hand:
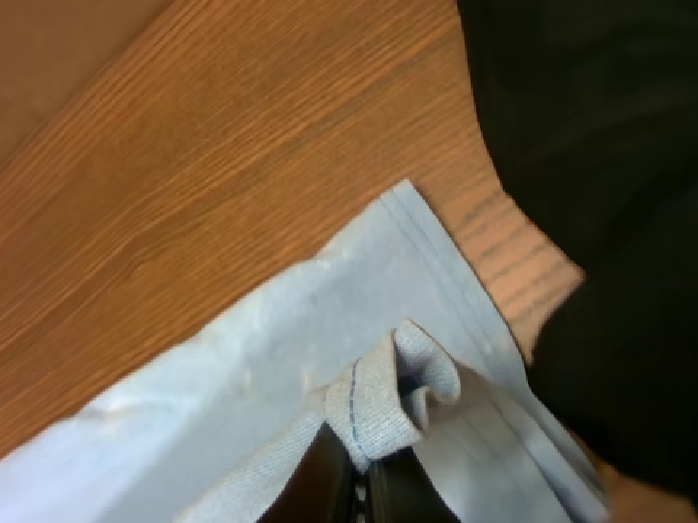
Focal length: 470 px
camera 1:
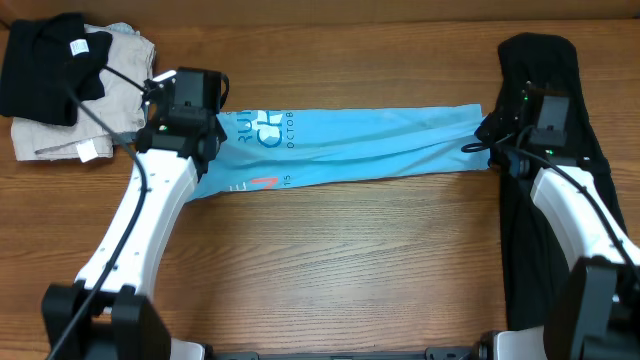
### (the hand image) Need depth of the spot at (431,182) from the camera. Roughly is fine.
23 cm

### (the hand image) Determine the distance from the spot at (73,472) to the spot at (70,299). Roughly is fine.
11 cm

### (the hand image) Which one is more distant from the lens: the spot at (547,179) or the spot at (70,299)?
The spot at (70,299)

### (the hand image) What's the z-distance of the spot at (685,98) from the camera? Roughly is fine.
17 cm

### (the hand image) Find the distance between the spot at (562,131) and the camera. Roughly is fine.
19 cm

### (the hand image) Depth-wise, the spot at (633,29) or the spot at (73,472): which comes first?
The spot at (633,29)

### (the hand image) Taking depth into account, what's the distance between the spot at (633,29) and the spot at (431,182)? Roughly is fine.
10 cm

